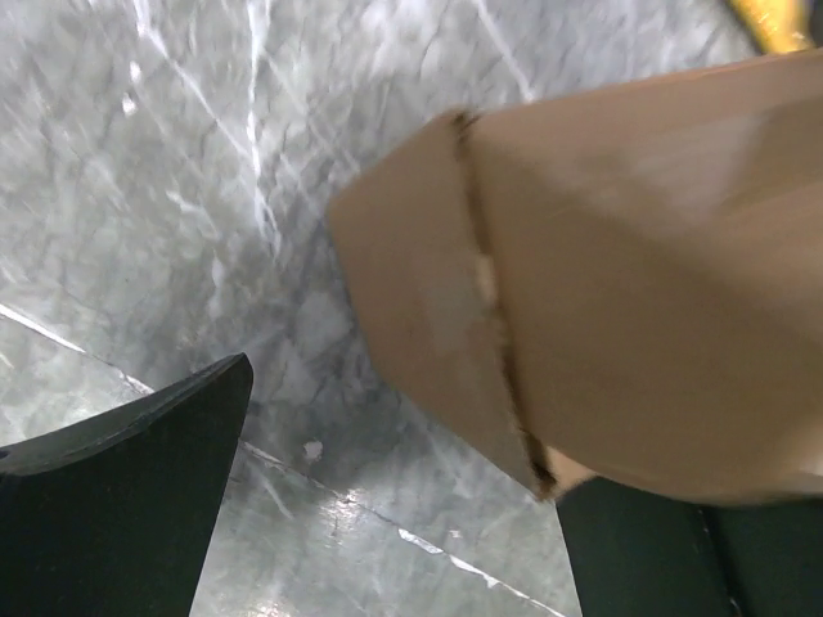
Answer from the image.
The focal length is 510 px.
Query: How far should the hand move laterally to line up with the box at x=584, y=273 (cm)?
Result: Right 2.8 centimetres
